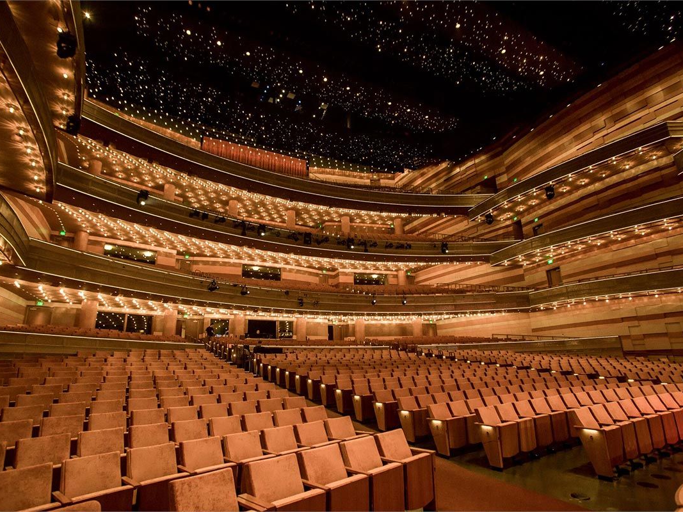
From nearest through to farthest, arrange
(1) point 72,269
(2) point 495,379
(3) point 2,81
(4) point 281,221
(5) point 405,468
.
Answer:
(5) point 405,468 < (3) point 2,81 < (2) point 495,379 < (1) point 72,269 < (4) point 281,221

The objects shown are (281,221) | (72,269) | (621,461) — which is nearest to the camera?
(621,461)

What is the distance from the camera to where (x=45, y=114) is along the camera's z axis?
733 cm

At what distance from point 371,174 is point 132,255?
18609mm

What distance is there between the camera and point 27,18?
644 centimetres

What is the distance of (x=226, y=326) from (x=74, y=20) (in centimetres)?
1732

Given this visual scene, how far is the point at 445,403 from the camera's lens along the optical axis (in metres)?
4.51

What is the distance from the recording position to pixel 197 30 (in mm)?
14864

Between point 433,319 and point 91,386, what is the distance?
837 inches

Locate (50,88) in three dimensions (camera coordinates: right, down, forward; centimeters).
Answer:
(-652, -375, 825)

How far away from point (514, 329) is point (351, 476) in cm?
1977

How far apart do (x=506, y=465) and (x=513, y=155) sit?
72.0 feet

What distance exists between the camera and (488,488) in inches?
129

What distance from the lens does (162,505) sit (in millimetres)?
2416

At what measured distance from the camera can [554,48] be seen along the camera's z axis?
15.3 meters

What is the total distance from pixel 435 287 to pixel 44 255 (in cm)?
1862

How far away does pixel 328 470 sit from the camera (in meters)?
2.66

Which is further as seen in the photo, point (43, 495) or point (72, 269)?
point (72, 269)

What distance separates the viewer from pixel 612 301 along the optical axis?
16.2 meters

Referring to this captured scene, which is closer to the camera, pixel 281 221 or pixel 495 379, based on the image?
pixel 495 379

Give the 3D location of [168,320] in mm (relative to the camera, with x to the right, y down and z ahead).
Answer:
(-8411, 3133, 17968)

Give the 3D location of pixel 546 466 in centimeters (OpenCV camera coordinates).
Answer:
(216, 221, 394)

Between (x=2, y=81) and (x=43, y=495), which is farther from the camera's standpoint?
(x=2, y=81)
